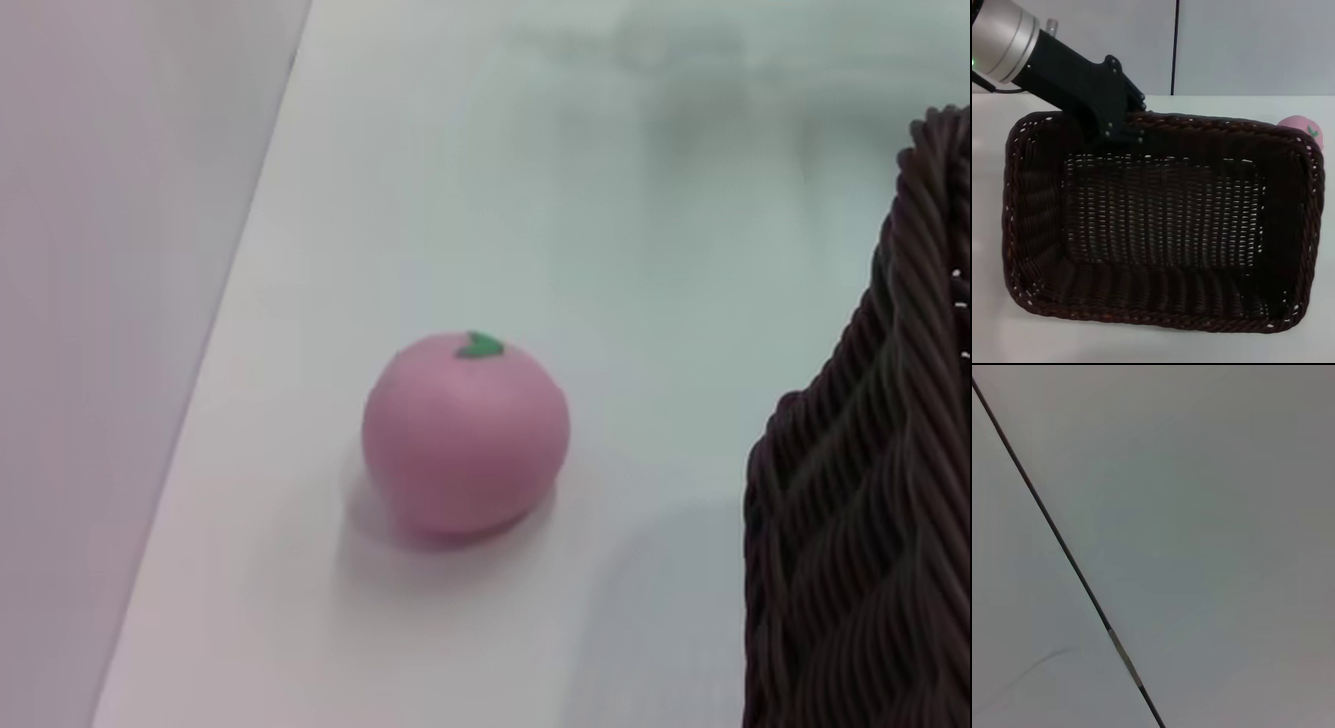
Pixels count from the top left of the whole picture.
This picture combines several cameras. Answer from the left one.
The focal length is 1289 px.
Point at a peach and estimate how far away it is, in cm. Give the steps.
Pixel: (465, 436)
Edges: (361, 441), (569, 441)
Span in pixels = 569 - 361 = 208 px
Real span ≈ 6.4 cm
Depth = focal length * real span / span in pixels = 1289 * 6.4 / 208 = 39.7 cm
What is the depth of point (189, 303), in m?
0.467
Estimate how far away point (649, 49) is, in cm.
59.9
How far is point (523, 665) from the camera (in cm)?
38.4
